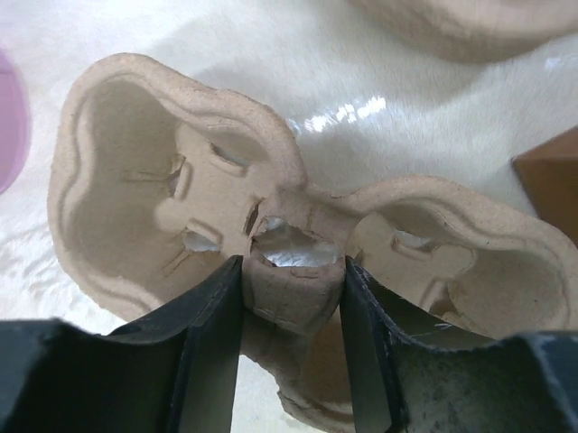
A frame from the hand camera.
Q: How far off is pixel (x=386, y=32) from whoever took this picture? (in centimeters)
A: Roughly 16.2 cm
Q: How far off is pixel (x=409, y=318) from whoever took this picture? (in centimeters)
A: Roughly 8.2 cm
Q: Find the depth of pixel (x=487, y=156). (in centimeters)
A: Roughly 16.8 cm
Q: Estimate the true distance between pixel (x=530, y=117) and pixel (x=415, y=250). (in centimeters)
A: Roughly 8.2 cm
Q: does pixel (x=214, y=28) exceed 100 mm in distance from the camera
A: Yep
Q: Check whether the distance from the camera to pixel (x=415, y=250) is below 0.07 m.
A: Nope
